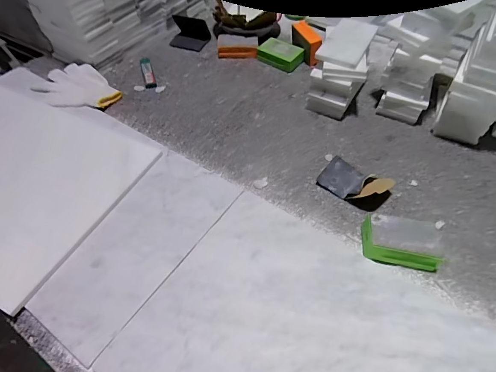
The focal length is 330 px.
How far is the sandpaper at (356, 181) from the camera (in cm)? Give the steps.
Edge pixels: (328, 163), (390, 189)
Physical size: about 10.9 cm
Size in pixels = sqrt((390 - 328)^2 + (189 - 163)^2) = 67 px
Depth = focal length * physical size / size in pixels = 330 * 10.9 / 67 = 53.7 cm
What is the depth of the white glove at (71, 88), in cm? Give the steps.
Edge pixels: (31, 89), (121, 93)
Physical size: about 18.8 cm
Size in pixels = sqrt((121 - 31)^2 + (93 - 89)^2) = 90 px
Depth = focal length * physical size / size in pixels = 330 * 18.8 / 90 = 68.9 cm
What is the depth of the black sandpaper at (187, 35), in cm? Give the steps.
Edge pixels: (173, 15), (200, 51)
Physical size: about 11.2 cm
Size in pixels = sqrt((200 - 173)^2 + (51 - 15)^2) = 45 px
Depth = focal length * physical size / size in pixels = 330 * 11.2 / 45 = 82.1 cm
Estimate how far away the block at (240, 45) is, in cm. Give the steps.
Edge pixels: (217, 45), (258, 45)
Physical size: about 9.8 cm
Size in pixels = 258 - 217 = 41 px
Depth = focal length * physical size / size in pixels = 330 * 9.8 / 41 = 78.9 cm
